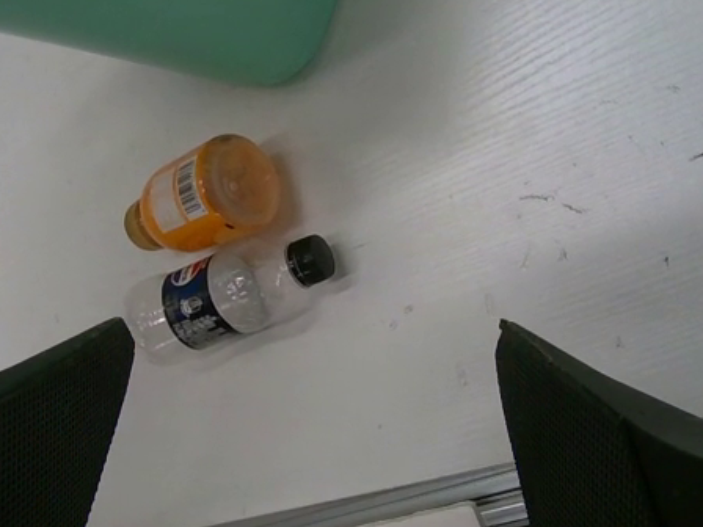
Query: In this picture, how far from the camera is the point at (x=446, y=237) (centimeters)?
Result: The point at (x=446, y=237) has a depth from the camera of 37.4 cm.
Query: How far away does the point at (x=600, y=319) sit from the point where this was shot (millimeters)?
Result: The point at (x=600, y=319) appears at a camera distance of 340 mm.
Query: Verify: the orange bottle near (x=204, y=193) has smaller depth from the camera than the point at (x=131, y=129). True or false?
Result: True.
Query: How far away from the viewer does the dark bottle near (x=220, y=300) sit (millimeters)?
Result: The dark bottle near (x=220, y=300) lies at roughly 388 mm from the camera.
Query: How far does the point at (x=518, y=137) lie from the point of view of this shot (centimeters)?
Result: The point at (x=518, y=137) has a depth from the camera of 35.1 cm.
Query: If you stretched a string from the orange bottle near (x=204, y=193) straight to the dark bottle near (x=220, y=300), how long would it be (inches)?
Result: The estimated distance from the dark bottle near (x=220, y=300) to the orange bottle near (x=204, y=193) is 2.8 in.
